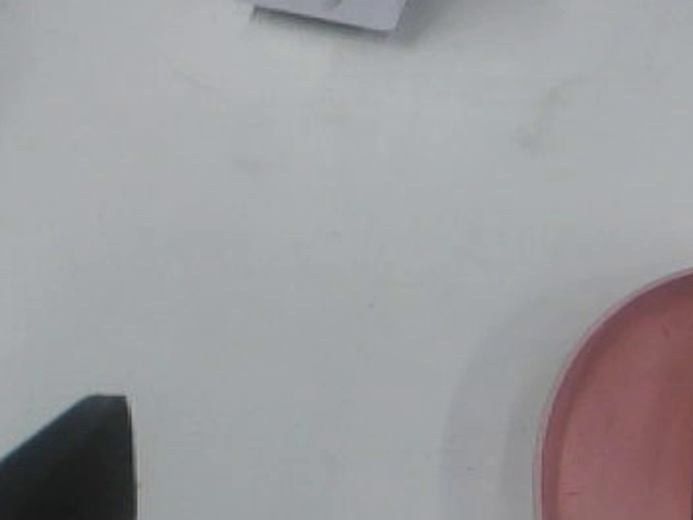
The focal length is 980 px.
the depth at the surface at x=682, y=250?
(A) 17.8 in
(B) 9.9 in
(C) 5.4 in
A
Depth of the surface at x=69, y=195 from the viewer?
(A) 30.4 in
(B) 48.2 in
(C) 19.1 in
C
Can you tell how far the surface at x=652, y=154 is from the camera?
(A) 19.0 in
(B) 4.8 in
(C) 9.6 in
A
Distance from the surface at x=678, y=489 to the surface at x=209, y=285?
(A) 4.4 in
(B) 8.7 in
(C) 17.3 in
B
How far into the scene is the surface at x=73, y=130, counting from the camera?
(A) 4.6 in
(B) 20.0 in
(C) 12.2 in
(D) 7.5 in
B
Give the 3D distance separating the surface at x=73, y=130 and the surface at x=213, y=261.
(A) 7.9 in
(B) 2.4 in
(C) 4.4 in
C
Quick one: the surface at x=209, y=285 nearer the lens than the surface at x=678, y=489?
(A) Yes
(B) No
B
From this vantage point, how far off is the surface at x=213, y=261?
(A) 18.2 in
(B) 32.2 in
A
